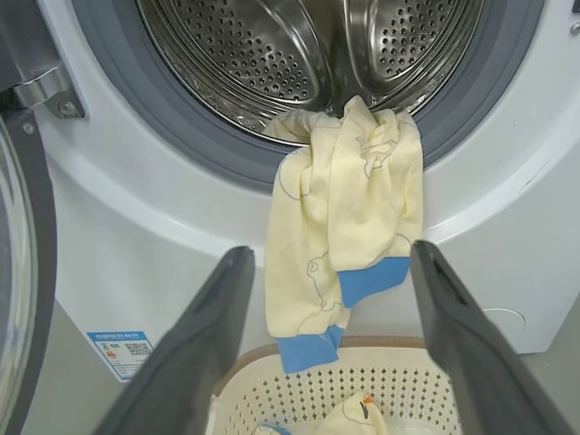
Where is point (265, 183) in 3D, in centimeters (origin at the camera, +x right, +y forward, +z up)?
(-2.1, 35.8, 3.0)

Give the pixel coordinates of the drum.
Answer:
(279, 10)

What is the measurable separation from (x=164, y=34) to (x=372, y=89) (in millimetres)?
170

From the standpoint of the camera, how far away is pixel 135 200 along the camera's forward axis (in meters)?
0.366

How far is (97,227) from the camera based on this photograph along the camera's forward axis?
369 millimetres

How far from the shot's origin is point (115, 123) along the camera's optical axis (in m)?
0.322

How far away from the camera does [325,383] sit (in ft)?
1.488

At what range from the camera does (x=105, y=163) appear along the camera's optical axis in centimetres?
34.5

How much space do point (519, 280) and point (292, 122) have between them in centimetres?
29.3

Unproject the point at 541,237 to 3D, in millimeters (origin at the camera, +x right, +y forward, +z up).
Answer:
(246, 362, -21)

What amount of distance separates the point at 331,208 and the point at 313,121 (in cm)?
8.2

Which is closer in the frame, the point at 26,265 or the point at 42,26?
the point at 26,265

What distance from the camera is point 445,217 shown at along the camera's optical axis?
36.6 centimetres

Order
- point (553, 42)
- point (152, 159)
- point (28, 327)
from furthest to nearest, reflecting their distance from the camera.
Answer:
point (152, 159), point (553, 42), point (28, 327)

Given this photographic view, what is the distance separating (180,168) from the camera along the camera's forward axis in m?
0.348

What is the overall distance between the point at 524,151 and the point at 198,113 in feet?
0.915

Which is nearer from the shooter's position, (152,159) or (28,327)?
(28,327)

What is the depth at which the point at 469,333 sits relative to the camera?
0.238ft
